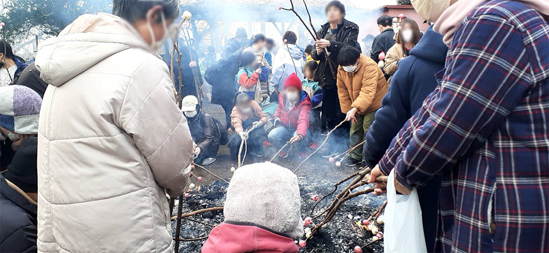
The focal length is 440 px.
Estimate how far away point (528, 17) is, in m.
1.19
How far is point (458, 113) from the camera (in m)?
1.23
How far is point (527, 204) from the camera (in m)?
1.19
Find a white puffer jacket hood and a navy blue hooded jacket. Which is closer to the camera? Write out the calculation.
White puffer jacket hood: at (87, 45), depth ~ 129.7 cm
Navy blue hooded jacket: at (405, 94), depth ~ 166.6 cm
Depths: 129.7 < 166.6
Answer: white puffer jacket hood
